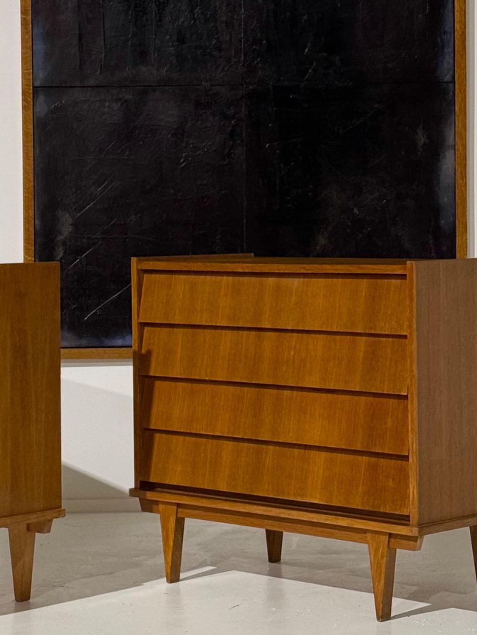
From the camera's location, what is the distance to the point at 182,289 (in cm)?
393

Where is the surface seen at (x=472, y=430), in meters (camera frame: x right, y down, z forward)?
(0.56, 0.27, 3.66)

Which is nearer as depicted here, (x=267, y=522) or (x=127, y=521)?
(x=267, y=522)

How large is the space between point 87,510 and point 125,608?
138cm

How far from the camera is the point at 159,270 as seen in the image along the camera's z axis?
3.96 metres

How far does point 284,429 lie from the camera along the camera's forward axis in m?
3.73

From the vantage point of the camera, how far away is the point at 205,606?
12.4 ft

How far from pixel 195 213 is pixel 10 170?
648 millimetres

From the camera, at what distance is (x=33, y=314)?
3675mm

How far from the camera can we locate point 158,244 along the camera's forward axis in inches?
199

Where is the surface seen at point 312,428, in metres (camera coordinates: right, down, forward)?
(0.18, 0.27, 3.68)

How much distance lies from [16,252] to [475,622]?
216 cm

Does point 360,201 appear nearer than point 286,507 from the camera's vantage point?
No

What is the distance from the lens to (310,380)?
368cm

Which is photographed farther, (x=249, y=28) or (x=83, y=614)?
(x=249, y=28)

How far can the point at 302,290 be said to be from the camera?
12.1ft

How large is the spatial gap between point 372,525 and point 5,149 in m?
2.12

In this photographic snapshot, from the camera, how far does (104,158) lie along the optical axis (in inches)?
197

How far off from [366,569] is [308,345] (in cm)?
86

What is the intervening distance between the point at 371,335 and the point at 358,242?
61.6 inches

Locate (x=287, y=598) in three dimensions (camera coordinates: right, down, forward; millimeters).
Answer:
(122, 718, 3863)
